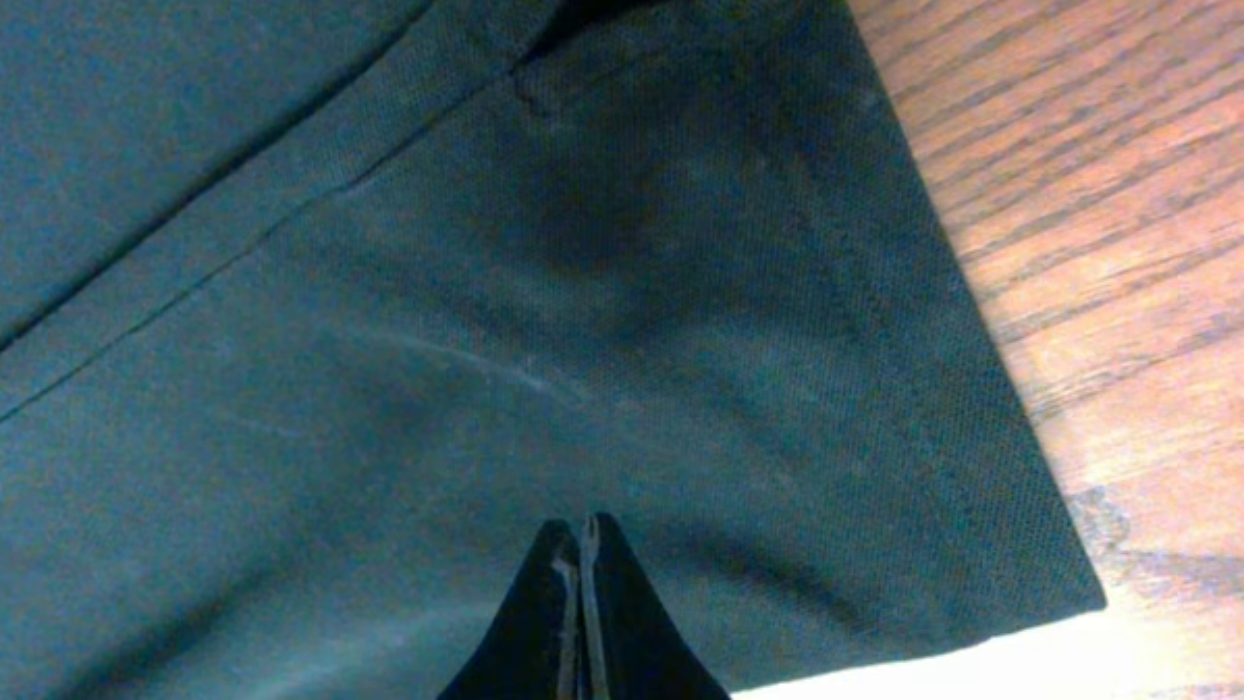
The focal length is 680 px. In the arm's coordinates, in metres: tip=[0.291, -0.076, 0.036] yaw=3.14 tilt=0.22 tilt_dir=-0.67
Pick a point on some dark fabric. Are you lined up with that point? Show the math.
Dark fabric: at (563, 291)
Where the gripper would land: (615, 421)
Gap right in the image ≈ -0.011 m
Gap up in the image ≈ 0.027 m
Image right, in the arm's axes = (cos(yaw), sin(yaw)) = (cos(3.14), sin(3.14)) = (-1.000, 0.002)
Image up, in the arm's axes = (-sin(yaw), cos(yaw)) = (-0.002, -1.000)
Move = gap right * image right + gap up * image up = -0.011 * (-1.000, 0.002) + 0.027 * (-0.002, -1.000) = (0.011, -0.027) m
Target = tip + move = (0.291, -0.076) + (0.011, -0.027) = (0.302, -0.103) m
Length of the move = sqrt(0.011^2 + (-0.027)^2) = 0.029 m
Lined up (within 0.02 m)? 0.029 >= 0.02, so no
